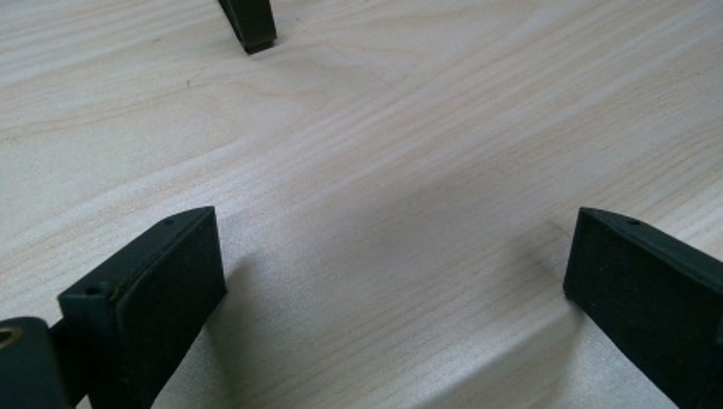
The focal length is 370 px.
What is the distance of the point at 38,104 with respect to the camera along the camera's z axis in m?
0.13

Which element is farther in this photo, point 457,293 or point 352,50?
point 352,50

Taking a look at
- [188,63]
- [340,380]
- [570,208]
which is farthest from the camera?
[188,63]

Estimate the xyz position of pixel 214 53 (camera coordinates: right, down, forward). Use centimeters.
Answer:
(-5.5, -5.7, 13.8)

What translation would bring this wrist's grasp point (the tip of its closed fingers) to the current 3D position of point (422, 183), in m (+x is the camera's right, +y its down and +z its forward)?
(0.009, -0.014, 0.000)

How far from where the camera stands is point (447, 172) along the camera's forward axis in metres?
0.12

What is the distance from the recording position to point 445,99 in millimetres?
128

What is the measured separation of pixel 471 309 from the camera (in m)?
0.10

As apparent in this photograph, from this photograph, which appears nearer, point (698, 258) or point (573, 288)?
point (698, 258)

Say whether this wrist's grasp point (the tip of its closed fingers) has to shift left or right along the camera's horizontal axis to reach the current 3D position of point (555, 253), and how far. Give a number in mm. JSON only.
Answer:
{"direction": "right", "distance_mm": 45}

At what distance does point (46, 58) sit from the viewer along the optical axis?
137 millimetres

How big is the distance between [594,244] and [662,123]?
80mm

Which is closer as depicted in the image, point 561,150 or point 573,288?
point 573,288

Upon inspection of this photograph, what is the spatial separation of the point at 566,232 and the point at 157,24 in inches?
6.51

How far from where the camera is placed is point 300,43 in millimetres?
140

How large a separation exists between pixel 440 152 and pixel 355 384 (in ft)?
0.24

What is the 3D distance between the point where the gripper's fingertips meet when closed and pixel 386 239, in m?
0.008

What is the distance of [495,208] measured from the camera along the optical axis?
0.11 m

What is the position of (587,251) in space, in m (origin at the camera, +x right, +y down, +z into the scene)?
(0.048, 0.010, 0.078)

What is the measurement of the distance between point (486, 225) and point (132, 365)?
0.09 meters

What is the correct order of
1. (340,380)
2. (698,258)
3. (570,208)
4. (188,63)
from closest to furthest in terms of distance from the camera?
(698,258) < (340,380) < (570,208) < (188,63)

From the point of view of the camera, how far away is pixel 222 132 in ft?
0.40

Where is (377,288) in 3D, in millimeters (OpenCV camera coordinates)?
(4, 23, 100)

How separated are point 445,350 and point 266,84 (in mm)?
104

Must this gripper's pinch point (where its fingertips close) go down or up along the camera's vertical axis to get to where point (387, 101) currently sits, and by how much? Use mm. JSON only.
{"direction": "up", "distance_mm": 43}

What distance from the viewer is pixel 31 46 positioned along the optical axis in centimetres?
13.9
